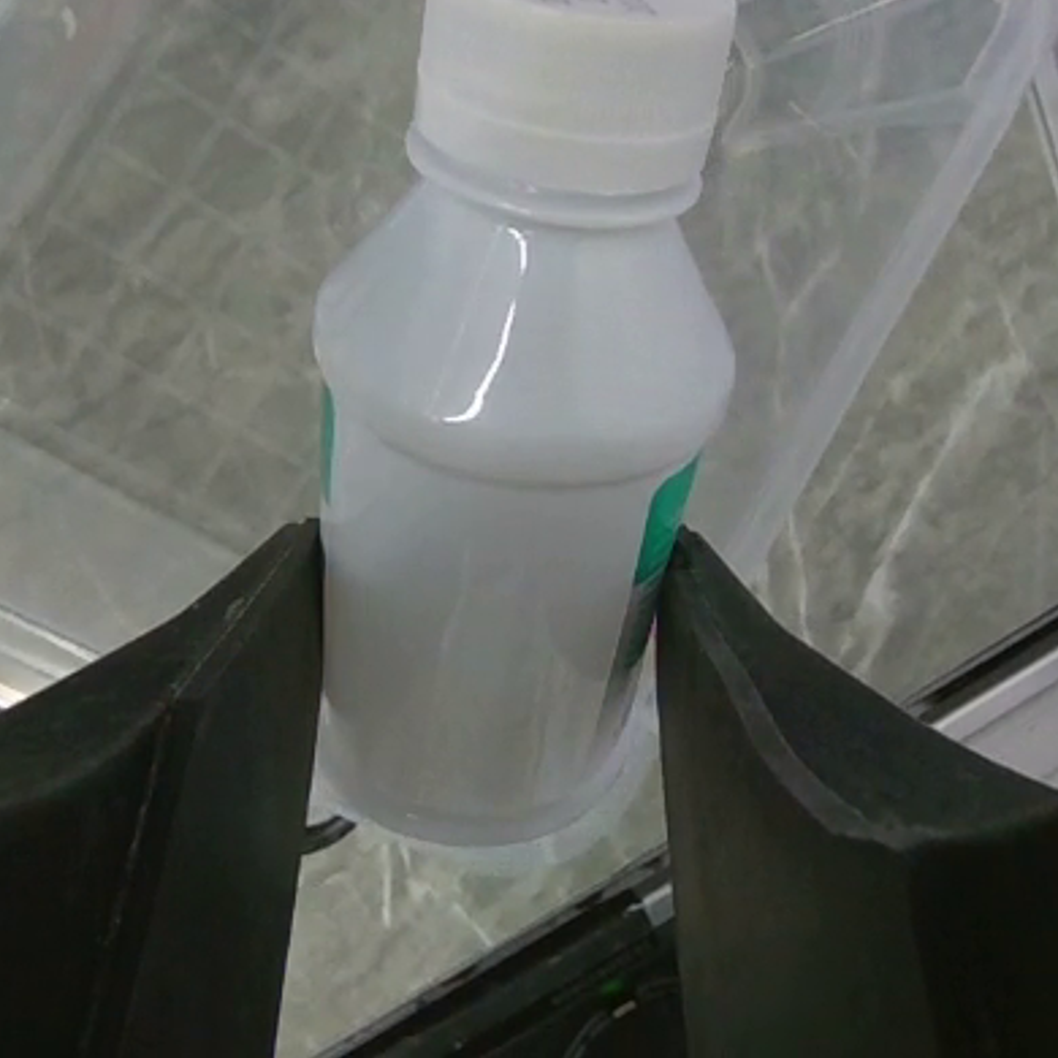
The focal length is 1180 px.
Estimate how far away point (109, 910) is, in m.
0.070
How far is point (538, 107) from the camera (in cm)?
10.1
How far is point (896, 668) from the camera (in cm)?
38.0
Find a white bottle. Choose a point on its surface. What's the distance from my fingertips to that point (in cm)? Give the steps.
Where the fingertips would meet: at (491, 552), depth ≈ 14.9 cm
White bottle: at (519, 326), depth ≈ 10.8 cm
Forward = object depth - fingertip depth = 10.8 - 14.9 = -4.1 cm
Right of the fingertips ≈ 0.4 cm
Down from the fingertips ≈ -2.6 cm
Straight-line distance = √(forward² + right² + down²) = √((-4.1)² + 0.4² + (-2.6)²) = 4.9 cm
